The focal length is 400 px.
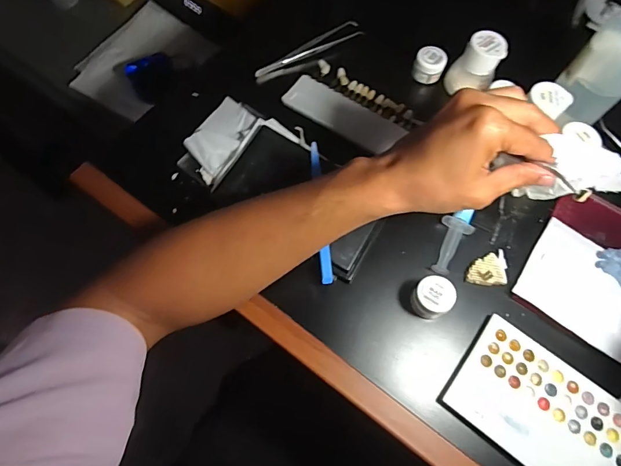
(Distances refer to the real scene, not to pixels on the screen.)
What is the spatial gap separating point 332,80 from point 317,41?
0.056m

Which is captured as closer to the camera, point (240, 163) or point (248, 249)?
point (248, 249)

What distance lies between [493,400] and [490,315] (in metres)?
0.074

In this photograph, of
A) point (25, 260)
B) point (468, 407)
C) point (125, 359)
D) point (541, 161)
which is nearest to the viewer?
point (125, 359)

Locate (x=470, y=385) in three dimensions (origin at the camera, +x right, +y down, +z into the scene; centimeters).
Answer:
(13.4, 12.8, 33.8)

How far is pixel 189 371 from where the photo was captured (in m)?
0.570

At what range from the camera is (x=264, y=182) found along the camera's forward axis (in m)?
0.380

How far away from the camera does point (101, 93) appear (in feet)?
2.159

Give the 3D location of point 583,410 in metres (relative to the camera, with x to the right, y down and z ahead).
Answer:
(0.226, 0.147, 0.334)

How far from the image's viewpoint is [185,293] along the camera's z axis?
0.306m

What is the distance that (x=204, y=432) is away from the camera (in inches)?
21.71

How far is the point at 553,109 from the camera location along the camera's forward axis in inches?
15.53

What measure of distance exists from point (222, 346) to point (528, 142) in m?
0.472

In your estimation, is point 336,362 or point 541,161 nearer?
point 541,161

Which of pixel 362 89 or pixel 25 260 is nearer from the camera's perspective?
pixel 362 89

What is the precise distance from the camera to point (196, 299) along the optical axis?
31.5 cm

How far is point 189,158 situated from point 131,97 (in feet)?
1.067

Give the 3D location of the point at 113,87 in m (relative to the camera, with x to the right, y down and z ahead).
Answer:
(-0.322, -0.238, 0.657)

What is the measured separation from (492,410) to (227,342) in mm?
373

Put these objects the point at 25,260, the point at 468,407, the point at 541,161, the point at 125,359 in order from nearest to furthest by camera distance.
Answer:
the point at 125,359 → the point at 541,161 → the point at 468,407 → the point at 25,260

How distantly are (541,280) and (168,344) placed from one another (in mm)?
472

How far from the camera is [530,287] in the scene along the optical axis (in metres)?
0.376

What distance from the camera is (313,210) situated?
0.300 metres
